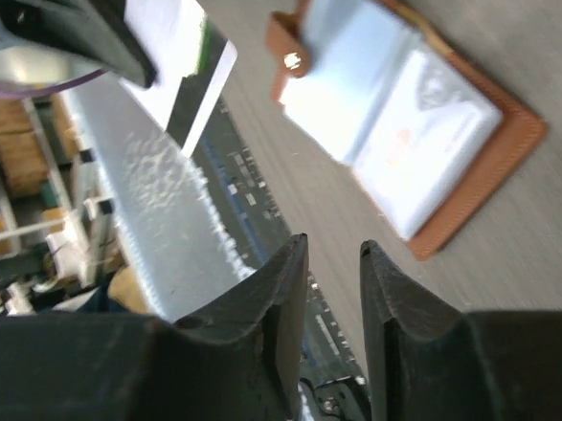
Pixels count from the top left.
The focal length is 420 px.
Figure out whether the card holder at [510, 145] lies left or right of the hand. right
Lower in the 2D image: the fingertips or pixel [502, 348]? pixel [502, 348]
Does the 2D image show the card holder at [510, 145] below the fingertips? no
